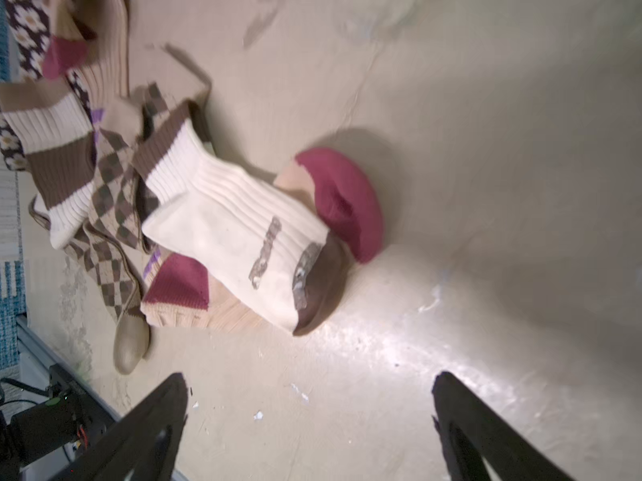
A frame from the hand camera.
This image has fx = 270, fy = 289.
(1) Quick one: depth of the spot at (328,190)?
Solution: Maybe 6.2 in.
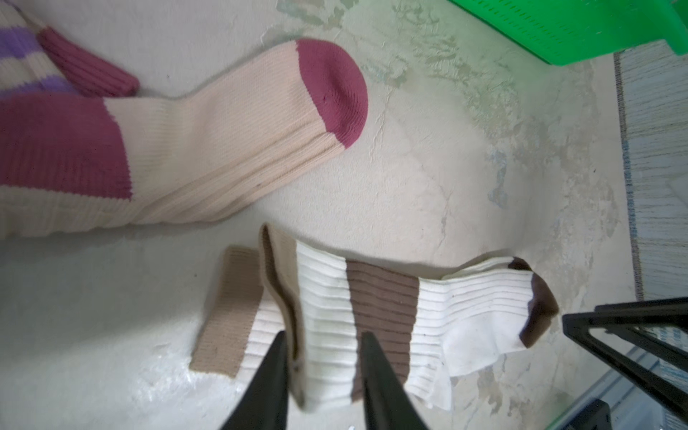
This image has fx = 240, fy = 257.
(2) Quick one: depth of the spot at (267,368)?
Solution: Maybe 3.1 in.
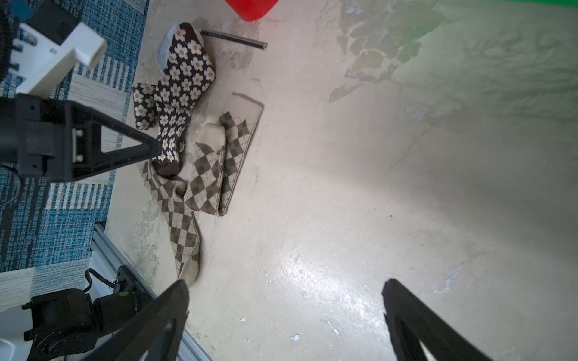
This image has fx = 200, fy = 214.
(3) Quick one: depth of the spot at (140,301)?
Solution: Maybe 15.8 in.
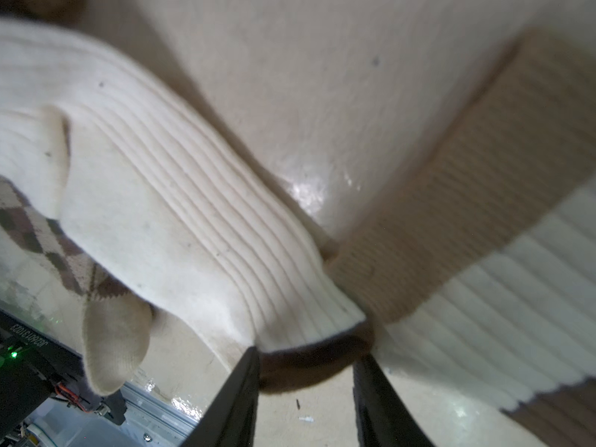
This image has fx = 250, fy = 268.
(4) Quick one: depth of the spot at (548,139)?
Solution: Maybe 1.9 in.
